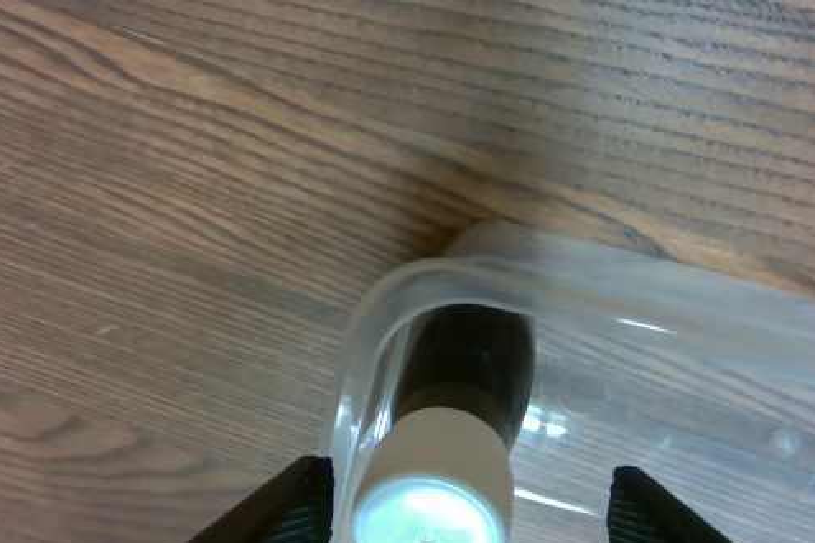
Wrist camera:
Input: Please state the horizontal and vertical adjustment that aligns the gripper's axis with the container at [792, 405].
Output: right: 0.13 m, down: 0.06 m
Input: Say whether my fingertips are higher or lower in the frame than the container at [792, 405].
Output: lower
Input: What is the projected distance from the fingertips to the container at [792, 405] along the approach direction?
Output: 0.10 m
